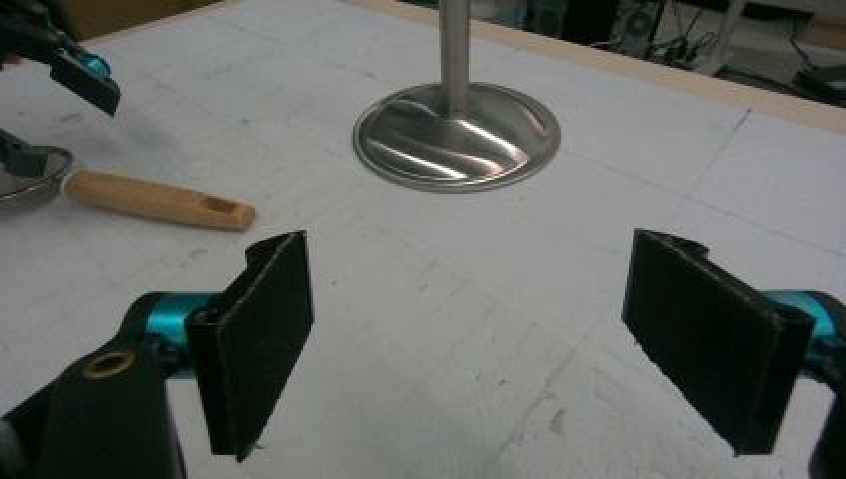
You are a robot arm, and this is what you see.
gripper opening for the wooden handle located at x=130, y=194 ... 1.9 centimetres.
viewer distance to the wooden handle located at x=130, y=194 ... 25.3 centimetres.
